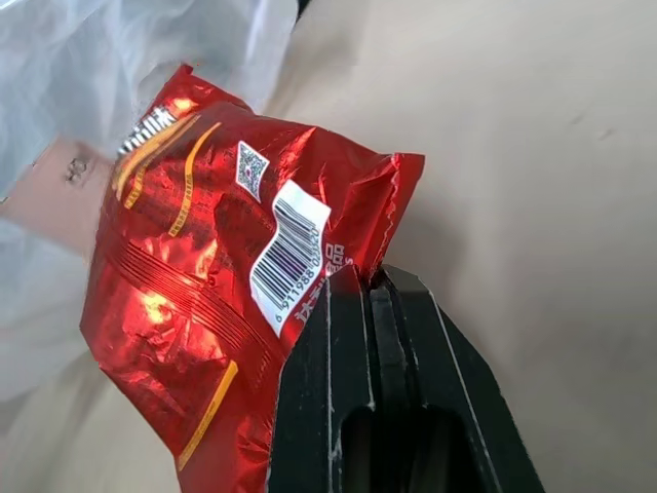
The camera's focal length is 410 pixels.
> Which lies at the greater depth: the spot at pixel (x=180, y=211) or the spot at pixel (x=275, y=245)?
The spot at pixel (x=180, y=211).
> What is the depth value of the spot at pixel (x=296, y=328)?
10.4 cm.
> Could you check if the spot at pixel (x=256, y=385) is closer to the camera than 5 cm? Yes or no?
No.
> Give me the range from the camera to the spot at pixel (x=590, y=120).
12.2 cm.
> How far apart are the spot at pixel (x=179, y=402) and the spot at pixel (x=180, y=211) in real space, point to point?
6.2 cm.
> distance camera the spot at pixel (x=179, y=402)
12.5 cm.
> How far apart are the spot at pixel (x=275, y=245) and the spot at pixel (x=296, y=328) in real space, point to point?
2.5 cm.
